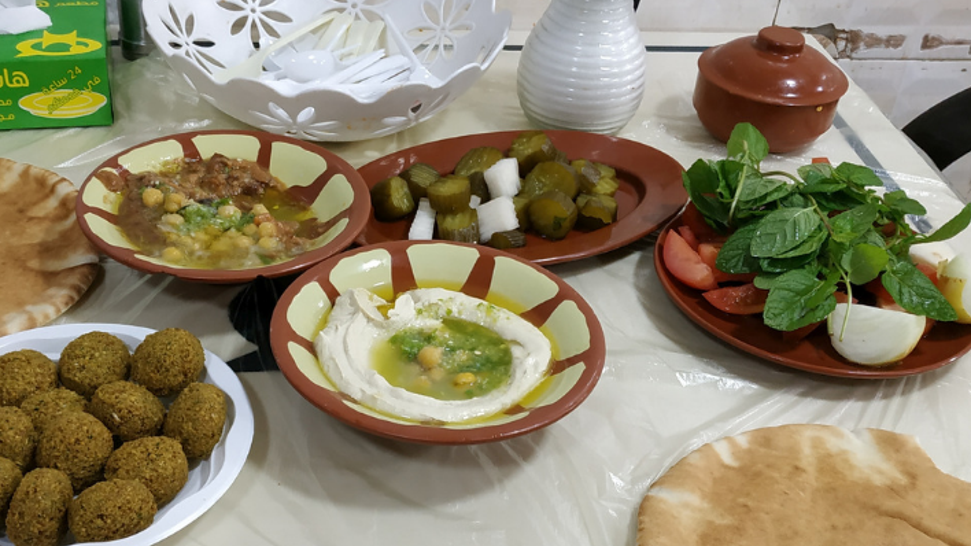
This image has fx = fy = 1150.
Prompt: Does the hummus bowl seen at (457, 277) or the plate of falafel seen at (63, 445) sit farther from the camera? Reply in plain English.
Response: Of the hummus bowl seen at (457, 277) and the plate of falafel seen at (63, 445), the more distant from the viewpoint is the hummus bowl.

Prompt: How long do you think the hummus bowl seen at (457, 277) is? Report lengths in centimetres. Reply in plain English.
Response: Judging from the image, the hummus bowl seen at (457, 277) is about 19.0 centimetres long.

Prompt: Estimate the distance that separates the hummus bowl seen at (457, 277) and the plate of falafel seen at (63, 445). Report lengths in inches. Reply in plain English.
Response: Going straight from the hummus bowl seen at (457, 277) to the plate of falafel seen at (63, 445) covers 10.1 inches.

